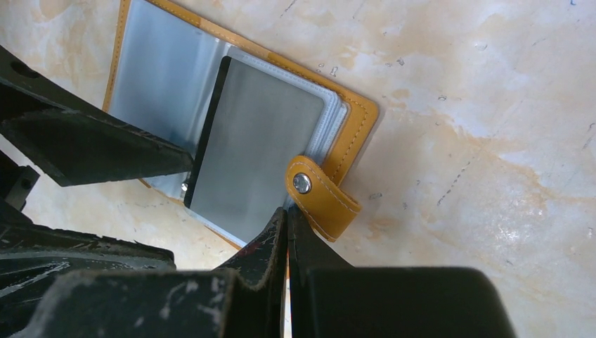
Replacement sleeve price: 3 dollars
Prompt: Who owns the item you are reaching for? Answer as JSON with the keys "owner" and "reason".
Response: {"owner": null, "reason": "I can't tell who owns it from the photo; no name is readable on it"}

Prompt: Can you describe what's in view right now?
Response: A tan leather holder with clear plastic sleeves lies open on a pale, mottled, stone-like surface. It has a short strap with a round metal snap, and a grey panel with a dark stripe along one edge shows in the sleeves. My black gripper parts come in from the left and bottom of the view.

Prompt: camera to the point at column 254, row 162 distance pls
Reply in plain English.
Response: Maybe 0.150 m.

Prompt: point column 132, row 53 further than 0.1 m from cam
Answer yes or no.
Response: yes

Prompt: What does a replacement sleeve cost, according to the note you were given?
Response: 3 dollars

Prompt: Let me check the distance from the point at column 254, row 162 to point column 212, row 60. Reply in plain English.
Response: It comes to 0.057 m.

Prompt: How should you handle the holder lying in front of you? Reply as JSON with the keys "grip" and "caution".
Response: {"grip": "close gently on the leather edge", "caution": "avoid scratching or creasing the plastic sleeves with the gripper tips"}

